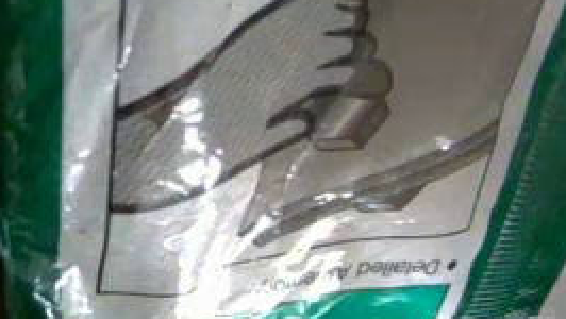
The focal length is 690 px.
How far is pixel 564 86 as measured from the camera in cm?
8.7

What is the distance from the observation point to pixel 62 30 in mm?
61

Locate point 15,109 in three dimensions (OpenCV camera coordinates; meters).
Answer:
(-0.025, -0.005, 0.062)

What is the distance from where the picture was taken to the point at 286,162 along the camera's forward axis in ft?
0.269

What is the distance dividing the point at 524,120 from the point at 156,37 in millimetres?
47

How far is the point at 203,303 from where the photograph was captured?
0.085m

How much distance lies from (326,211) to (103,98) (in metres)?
0.035

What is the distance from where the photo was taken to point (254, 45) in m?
0.072

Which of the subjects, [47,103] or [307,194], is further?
[307,194]

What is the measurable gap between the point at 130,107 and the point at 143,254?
0.018 metres

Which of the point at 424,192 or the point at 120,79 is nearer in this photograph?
the point at 120,79

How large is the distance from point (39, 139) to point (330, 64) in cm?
3.3

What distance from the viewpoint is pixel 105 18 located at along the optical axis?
62 mm

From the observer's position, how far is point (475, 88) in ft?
0.284

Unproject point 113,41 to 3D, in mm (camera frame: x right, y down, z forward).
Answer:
(-16, -11, 64)

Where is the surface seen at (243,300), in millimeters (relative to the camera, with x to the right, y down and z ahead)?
(-5, 18, 89)

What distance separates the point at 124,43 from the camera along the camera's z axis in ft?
0.210

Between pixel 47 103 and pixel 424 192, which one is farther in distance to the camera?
pixel 424 192

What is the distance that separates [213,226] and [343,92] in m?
0.021

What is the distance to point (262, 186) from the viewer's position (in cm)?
8.2
